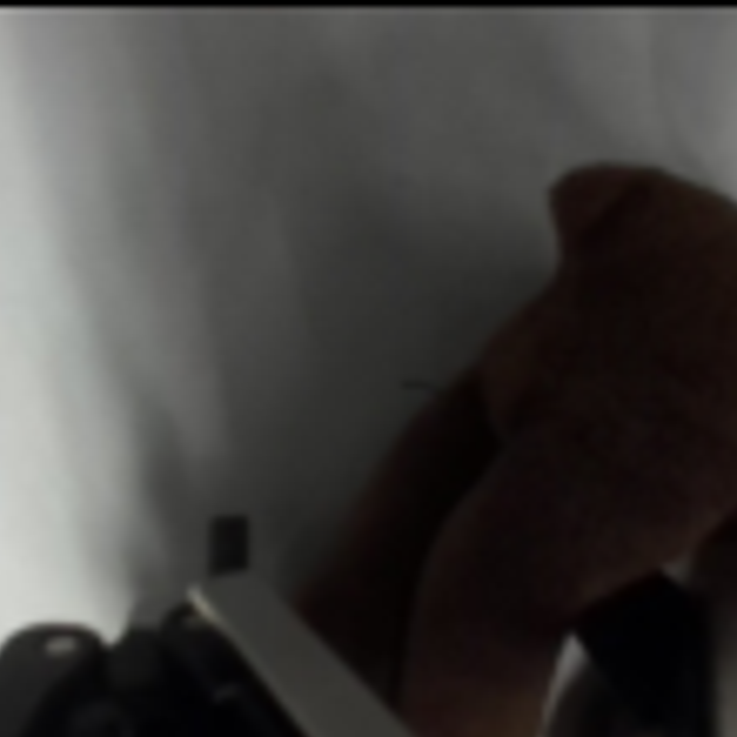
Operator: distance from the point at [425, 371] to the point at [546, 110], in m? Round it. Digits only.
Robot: 0.05
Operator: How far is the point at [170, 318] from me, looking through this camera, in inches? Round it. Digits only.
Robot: 6
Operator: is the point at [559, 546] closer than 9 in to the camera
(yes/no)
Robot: yes
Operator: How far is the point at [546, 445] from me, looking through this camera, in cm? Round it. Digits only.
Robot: 12
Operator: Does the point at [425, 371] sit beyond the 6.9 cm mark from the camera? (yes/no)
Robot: yes
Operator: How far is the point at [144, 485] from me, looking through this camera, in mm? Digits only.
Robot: 160
